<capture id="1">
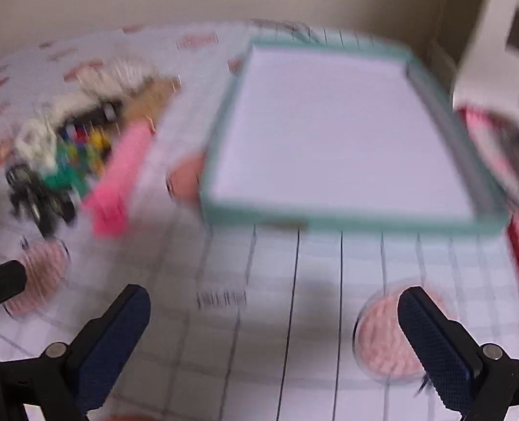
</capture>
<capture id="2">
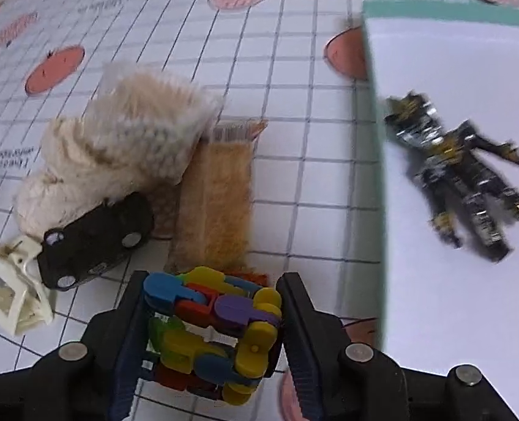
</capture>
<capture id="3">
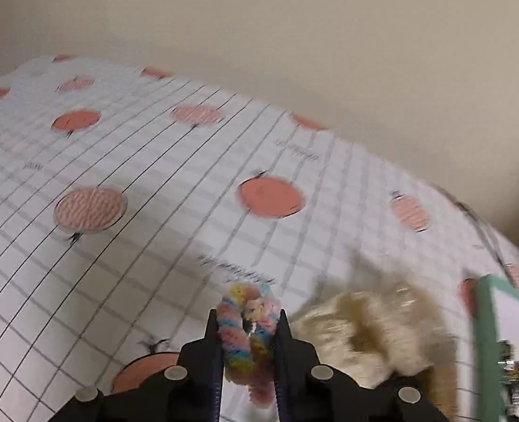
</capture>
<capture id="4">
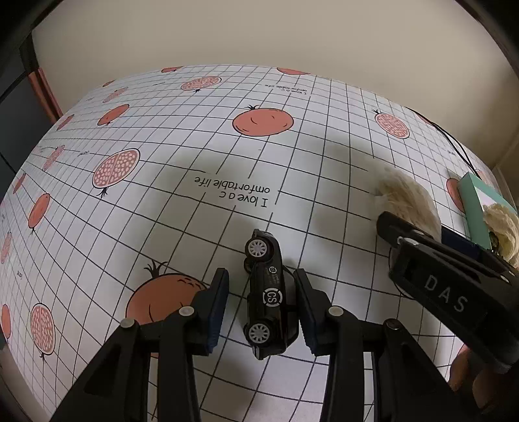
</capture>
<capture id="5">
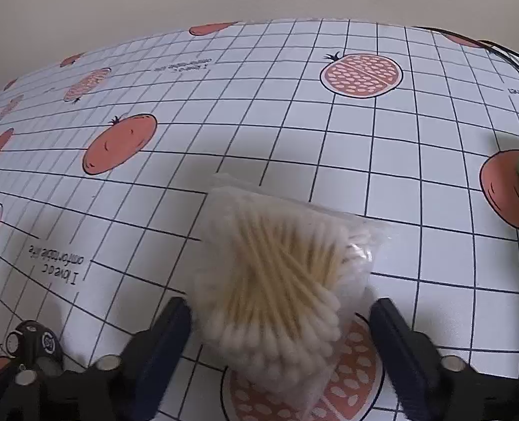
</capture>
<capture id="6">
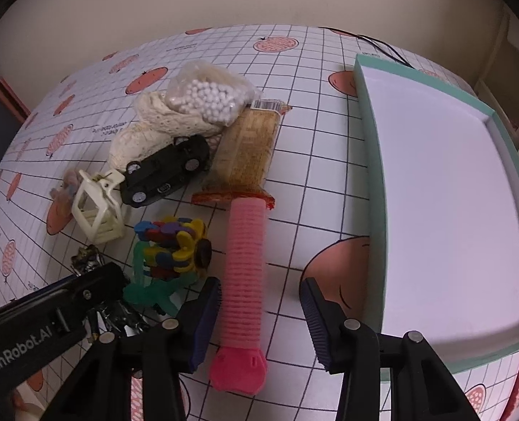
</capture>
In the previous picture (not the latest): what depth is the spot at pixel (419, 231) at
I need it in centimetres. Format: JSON {"estimate_cm": 13.4}
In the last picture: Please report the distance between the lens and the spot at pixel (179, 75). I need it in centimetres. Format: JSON {"estimate_cm": 15.1}
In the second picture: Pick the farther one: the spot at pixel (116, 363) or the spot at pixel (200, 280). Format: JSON {"estimate": "spot at pixel (200, 280)"}
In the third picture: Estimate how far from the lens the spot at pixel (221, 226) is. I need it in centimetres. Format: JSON {"estimate_cm": 26.0}
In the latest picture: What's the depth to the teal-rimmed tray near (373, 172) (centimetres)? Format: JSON {"estimate_cm": 13.6}
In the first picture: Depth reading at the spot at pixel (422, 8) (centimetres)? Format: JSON {"estimate_cm": 44.6}
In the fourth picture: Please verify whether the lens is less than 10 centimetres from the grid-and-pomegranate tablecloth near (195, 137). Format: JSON {"estimate": false}
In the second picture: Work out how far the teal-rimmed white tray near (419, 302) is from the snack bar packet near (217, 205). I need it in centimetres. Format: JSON {"estimate_cm": 10.9}
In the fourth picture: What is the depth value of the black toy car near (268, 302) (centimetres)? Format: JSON {"estimate_cm": 8.7}
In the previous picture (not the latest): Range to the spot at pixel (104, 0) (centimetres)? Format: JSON {"estimate_cm": 38.9}
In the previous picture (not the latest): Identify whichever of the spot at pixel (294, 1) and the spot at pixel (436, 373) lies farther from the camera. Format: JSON {"estimate": "spot at pixel (294, 1)"}
